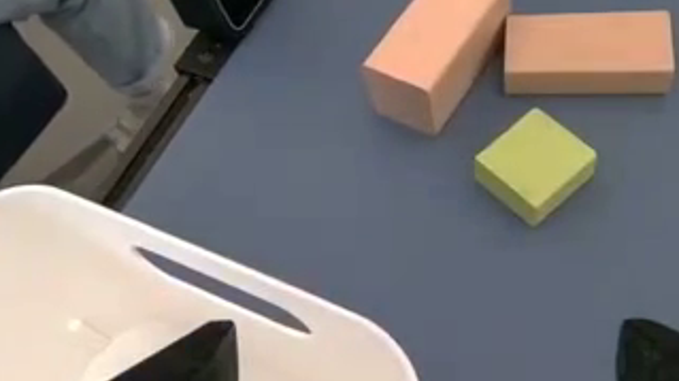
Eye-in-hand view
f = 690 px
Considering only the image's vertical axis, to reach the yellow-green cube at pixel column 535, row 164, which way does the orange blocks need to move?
Down.

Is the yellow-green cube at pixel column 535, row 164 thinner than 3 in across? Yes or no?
Yes.

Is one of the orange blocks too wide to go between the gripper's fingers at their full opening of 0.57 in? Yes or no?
Yes.

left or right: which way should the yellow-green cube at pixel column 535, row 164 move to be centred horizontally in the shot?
Left.

